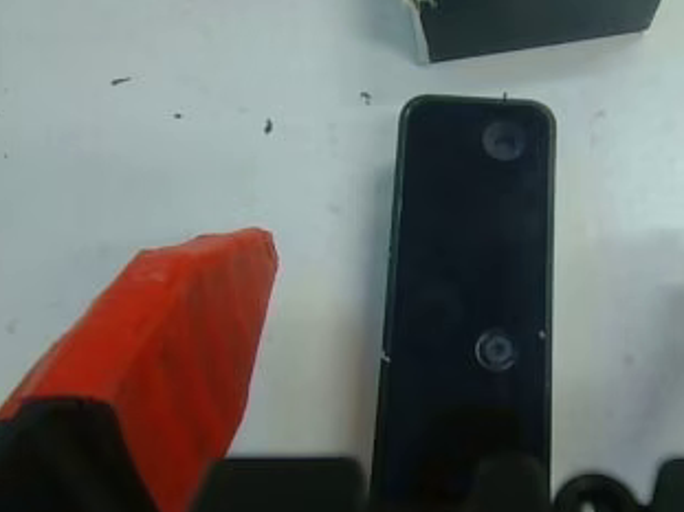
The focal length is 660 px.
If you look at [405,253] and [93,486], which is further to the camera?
[405,253]

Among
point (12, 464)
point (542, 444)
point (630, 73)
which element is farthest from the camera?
point (630, 73)

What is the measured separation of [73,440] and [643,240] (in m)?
0.10

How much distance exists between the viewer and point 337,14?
5.70 inches

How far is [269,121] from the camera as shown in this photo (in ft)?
0.46

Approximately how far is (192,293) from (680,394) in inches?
3.34

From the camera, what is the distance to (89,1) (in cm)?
15.4

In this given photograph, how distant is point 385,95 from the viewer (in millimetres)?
138

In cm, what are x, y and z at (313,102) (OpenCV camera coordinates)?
(-0.5, -3.1, 14.0)

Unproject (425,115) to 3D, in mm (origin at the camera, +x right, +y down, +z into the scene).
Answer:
(15, -25, 120)

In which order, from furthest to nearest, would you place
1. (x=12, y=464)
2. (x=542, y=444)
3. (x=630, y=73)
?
(x=630, y=73)
(x=542, y=444)
(x=12, y=464)

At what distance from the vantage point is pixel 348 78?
140 millimetres

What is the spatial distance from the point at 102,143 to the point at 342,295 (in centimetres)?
5.6

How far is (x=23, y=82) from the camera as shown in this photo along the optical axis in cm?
15.0

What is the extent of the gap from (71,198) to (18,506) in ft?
0.26

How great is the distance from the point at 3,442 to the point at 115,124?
84mm

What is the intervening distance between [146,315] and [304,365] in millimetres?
39

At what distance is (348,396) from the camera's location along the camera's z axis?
120mm

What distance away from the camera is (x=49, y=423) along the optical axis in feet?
0.25

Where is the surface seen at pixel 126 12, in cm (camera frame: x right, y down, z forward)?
(-4.2, -4.9, 15.2)

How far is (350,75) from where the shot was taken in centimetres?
14.0

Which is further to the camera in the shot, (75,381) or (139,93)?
(139,93)

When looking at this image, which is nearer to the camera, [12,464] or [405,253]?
[12,464]
